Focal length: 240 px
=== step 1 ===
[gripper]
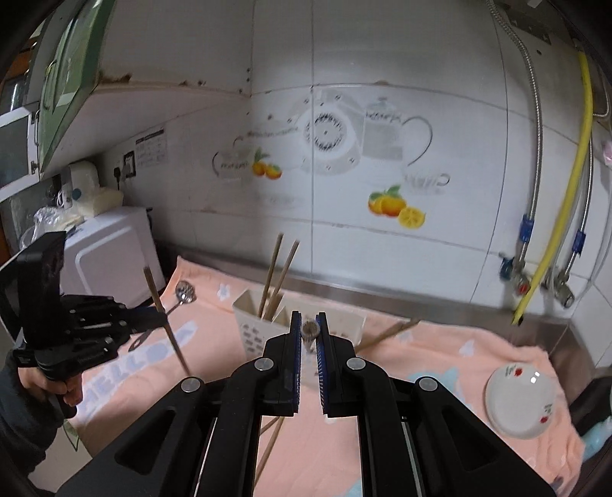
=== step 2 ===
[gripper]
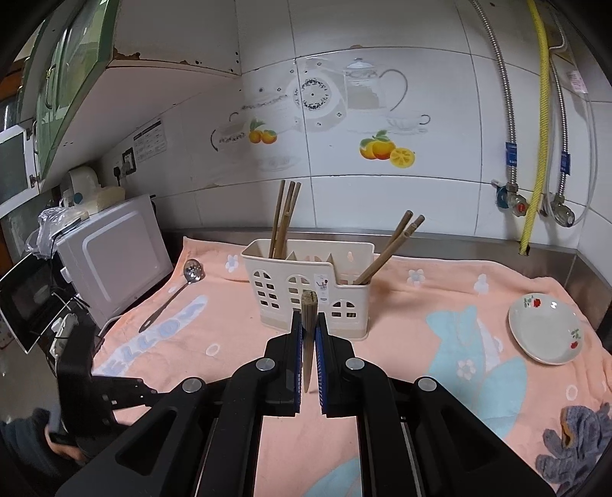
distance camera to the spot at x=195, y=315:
45.4 centimeters.
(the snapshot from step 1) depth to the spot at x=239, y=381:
6.8 centimeters.
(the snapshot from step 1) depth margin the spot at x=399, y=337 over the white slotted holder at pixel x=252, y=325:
9.2 centimeters.
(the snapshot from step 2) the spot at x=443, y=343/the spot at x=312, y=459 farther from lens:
The spot at x=443, y=343.
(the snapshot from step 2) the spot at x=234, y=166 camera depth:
48.3 centimeters.
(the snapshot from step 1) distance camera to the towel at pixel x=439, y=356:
39.4 centimeters.
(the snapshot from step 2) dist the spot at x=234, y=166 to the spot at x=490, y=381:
62.7 centimeters.
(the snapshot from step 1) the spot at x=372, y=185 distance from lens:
36.1 centimeters.
